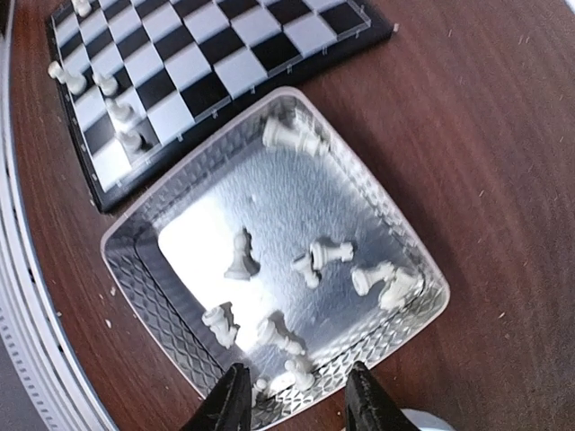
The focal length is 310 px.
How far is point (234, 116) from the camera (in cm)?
21.3
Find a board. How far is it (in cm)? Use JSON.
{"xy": [190, 62], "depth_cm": 21.6}
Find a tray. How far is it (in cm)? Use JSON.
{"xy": [168, 250], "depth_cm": 22.3}
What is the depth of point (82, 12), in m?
0.23
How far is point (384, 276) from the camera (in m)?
0.20
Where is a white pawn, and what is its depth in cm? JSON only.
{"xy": [364, 278], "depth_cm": 19.9}
